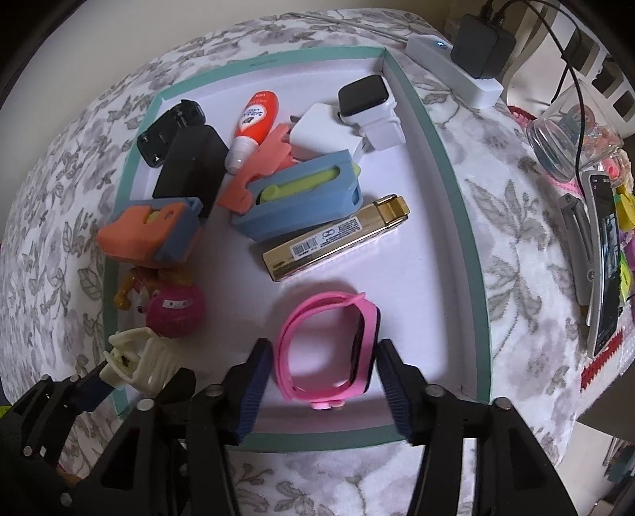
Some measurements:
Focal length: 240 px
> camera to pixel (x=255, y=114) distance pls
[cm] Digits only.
14.1
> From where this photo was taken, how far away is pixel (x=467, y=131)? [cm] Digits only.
15.6
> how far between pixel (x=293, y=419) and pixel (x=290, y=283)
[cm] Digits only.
8.1
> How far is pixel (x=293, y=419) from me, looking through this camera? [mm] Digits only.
126
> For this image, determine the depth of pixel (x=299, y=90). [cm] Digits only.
16.7
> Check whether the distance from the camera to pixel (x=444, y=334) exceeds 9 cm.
Yes
